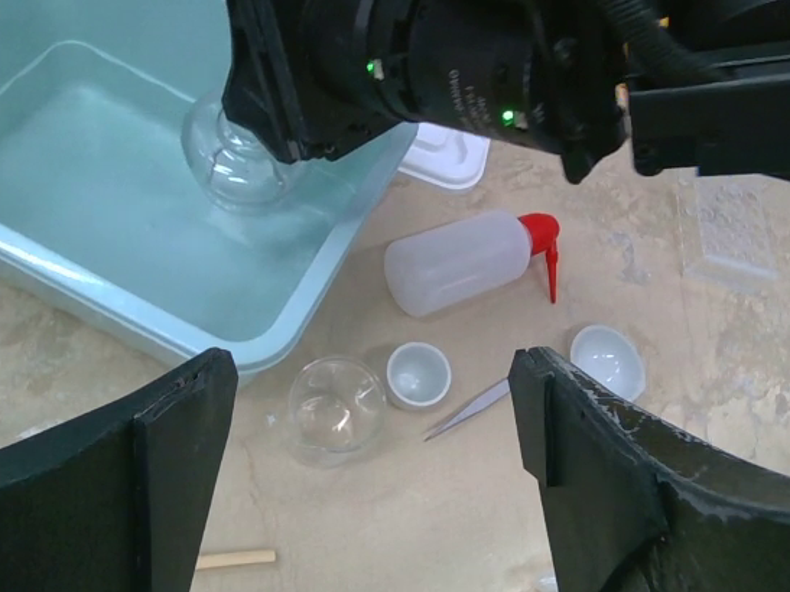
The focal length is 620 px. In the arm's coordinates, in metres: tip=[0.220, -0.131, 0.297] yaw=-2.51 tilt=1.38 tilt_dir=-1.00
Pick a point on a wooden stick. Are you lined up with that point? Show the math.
Wooden stick: at (259, 555)
Going straight down, the gripper lands at: (280, 525)
Error right in the picture: about -0.012 m
Error up in the picture: about -0.018 m
Picture right, in the arm's axes = (cos(yaw), sin(yaw)) = (cos(-2.51), sin(-2.51)) = (-0.807, -0.590)
Picture up, in the arm's axes = (-sin(yaw), cos(yaw)) = (0.590, -0.807)
Move = error right * picture right + error up * picture up = -0.012 * (-0.807, -0.590) + (-0.018) * (0.590, -0.807) = (-0.001, 0.022) m
Goal = tip + move = (0.220, -0.131) + (-0.001, 0.022) = (0.219, -0.109) m
Distance to move = sqrt((-0.001)^2 + 0.022^2) = 0.022 m
Lined up (within 0.02 m)? 0.022 >= 0.02, so no
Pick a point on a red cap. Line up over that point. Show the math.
Red cap: at (539, 223)
Going straight down, the gripper lands at: (280, 525)
Error right in the picture: about 0.180 m
Error up in the picture: about 0.230 m
Picture right, in the arm's axes = (cos(yaw), sin(yaw)) = (cos(-2.51), sin(-2.51)) = (-0.807, -0.590)
Picture up, in the arm's axes = (-sin(yaw), cos(yaw)) = (0.590, -0.807)
Move = error right * picture right + error up * picture up = 0.180 * (-0.807, -0.590) + 0.230 * (0.590, -0.807) = (-0.010, -0.292) m
Goal = tip + move = (0.220, -0.131) + (-0.010, -0.292) = (0.210, -0.423) m
Distance to move = sqrt((-0.010)^2 + (-0.292)^2) = 0.292 m
Lined up before the move (within 0.02 m)? 0.292 >= 0.02, so no
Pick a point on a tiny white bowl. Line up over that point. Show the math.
Tiny white bowl: at (420, 373)
Going straight down, the gripper lands at: (280, 525)
Error right in the picture: about 0.083 m
Error up in the picture: about 0.098 m
Picture right, in the arm's axes = (cos(yaw), sin(yaw)) = (cos(-2.51), sin(-2.51)) = (-0.807, -0.590)
Picture up, in the arm's axes = (-sin(yaw), cos(yaw)) = (0.590, -0.807)
Move = error right * picture right + error up * picture up = 0.083 * (-0.807, -0.590) + 0.098 * (0.590, -0.807) = (-0.009, -0.128) m
Goal = tip + move = (0.220, -0.131) + (-0.009, -0.128) = (0.211, -0.259) m
Distance to move = sqrt((-0.009)^2 + (-0.128)^2) = 0.128 m
Lined up before the move (within 0.02 m)? 0.128 >= 0.02, so no
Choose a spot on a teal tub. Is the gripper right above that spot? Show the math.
Teal tub: at (3, 67)
Going straight down, the gripper lands at: (280, 525)
Error right in the picture: about -0.221 m
Error up in the picture: about 0.271 m
Picture right, in the arm's axes = (cos(yaw), sin(yaw)) = (cos(-2.51), sin(-2.51)) = (-0.807, -0.590)
Picture up, in the arm's axes = (-sin(yaw), cos(yaw)) = (0.590, -0.807)
Move = error right * picture right + error up * picture up = -0.221 * (-0.807, -0.590) + 0.271 * (0.590, -0.807) = (0.338, -0.088) m
Goal = tip + move = (0.220, -0.131) + (0.338, -0.088) = (0.558, -0.219) m
Distance to move = sqrt(0.338^2 + (-0.088)^2) = 0.349 m
Lined up (within 0.02 m)? 0.349 >= 0.02, so no
